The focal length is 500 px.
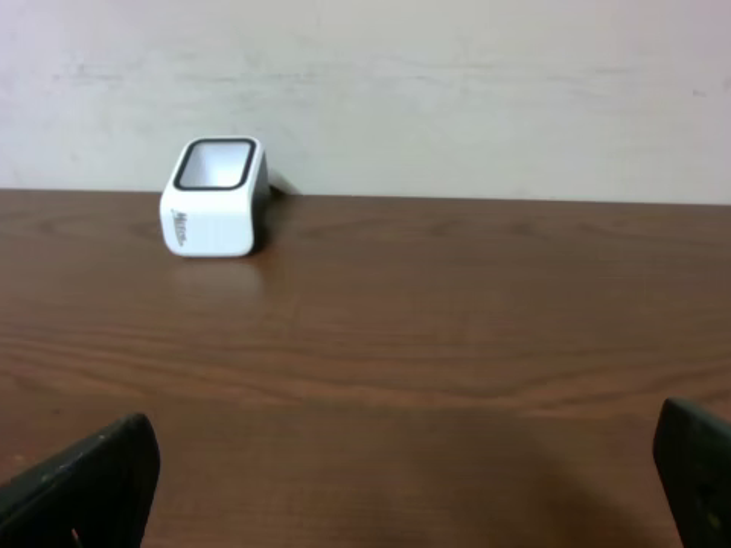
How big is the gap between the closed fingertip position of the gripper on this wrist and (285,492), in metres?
0.202

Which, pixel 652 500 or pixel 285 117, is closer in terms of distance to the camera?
pixel 652 500

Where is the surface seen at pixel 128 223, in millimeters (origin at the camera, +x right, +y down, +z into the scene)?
(-266, -58, 574)

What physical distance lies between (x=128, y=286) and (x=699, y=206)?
0.630 metres

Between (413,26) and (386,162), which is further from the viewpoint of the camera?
(386,162)

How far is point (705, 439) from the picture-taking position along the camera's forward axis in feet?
0.252

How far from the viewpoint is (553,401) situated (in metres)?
0.317

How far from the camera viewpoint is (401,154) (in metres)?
0.584

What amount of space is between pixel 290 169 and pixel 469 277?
0.283 metres

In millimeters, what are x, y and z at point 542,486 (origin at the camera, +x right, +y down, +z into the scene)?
(98, 117, 266)

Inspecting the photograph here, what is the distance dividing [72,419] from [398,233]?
33.1 centimetres

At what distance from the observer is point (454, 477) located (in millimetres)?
274

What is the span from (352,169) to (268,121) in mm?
112

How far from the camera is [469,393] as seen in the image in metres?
0.328

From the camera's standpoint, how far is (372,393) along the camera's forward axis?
332mm

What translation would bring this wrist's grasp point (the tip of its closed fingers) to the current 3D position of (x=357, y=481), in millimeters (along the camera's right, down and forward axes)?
(-10, 81, 180)

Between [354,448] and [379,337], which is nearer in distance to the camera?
[354,448]

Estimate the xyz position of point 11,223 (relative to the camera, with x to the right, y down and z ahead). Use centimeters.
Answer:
(-40.4, -5.9, 58.8)

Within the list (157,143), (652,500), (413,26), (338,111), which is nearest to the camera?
(652,500)

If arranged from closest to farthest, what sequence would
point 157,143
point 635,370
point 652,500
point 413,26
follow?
point 652,500 → point 635,370 → point 413,26 → point 157,143

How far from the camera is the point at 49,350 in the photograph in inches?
15.14

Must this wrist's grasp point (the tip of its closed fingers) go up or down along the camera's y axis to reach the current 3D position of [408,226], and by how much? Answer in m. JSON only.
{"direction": "up", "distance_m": 0.087}

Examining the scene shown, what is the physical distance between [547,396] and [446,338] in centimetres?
8.7

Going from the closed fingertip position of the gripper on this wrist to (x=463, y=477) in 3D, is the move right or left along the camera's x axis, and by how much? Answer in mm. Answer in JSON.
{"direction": "right", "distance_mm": 50}

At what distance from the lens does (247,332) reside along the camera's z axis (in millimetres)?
394

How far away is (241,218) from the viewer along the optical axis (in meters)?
0.475

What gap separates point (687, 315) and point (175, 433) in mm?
393
